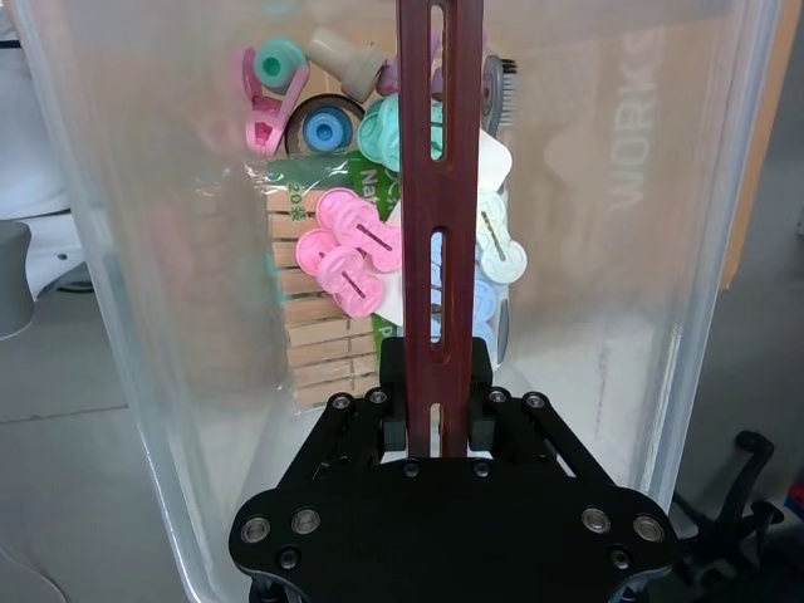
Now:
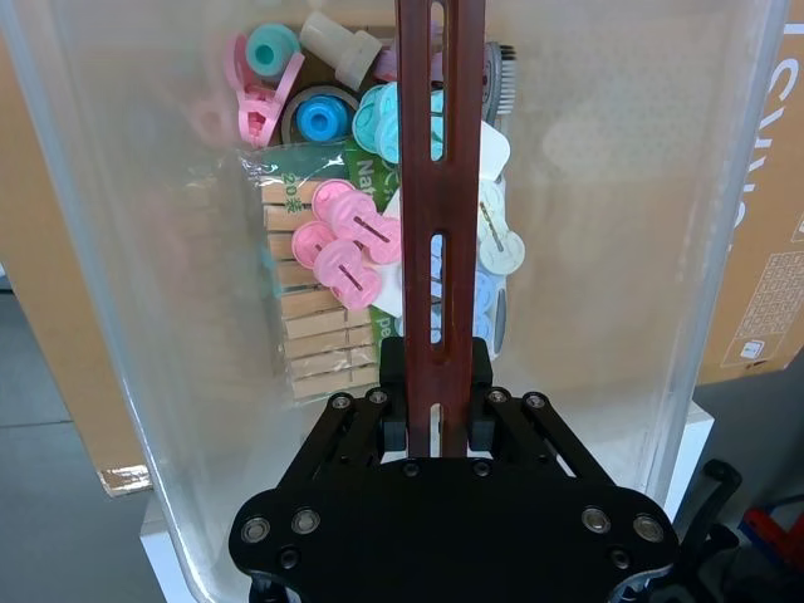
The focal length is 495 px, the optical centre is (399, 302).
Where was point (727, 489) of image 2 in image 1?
[760, 460]
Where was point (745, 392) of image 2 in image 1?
[766, 359]
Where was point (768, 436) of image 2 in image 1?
[800, 405]
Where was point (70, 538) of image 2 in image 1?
[139, 516]
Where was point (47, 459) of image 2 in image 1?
[117, 441]
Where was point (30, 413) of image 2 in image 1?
[102, 400]
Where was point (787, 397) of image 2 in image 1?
out of view
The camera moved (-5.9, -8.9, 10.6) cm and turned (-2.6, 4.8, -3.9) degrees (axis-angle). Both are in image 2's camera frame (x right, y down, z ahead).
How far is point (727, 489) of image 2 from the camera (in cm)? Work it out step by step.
Match in image 1: (760, 460)
Lens distortion: small
Corrected for the turn = (760, 460) rotated by (2.6, -4.8, 3.9) degrees = (686, 449)
Disparity in x = 686 - 727 = -41 px
Pixels from centre = 686 - 399 = 287 px
Depth = (focal length * move right - pixels from centre * move ahead) / disparity = (495 * (-5.9) - 287 * 10.6) / (-41) = (-2920.5 - 3042.2) / (-41) = -5962.7 / (-41) = 145.4 cm
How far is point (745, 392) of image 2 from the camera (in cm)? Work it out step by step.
Match in image 1: (766, 359)
Lens distortion: small
Corrected for the turn = (766, 359) rotated by (2.6, -4.8, 3.9) degrees = (700, 356)
Disparity in x = 700 - 745 = -45 px
Pixels from centre = 700 - 399 = 301 px
Depth = (focal length * move right - pixels from centre * move ahead) / disparity = (495 * (-5.9) - 301 * 10.6) / (-45) = (-2920.5 - 3190.6) / (-45) = -6111.1 / (-45) = 135.8 cm
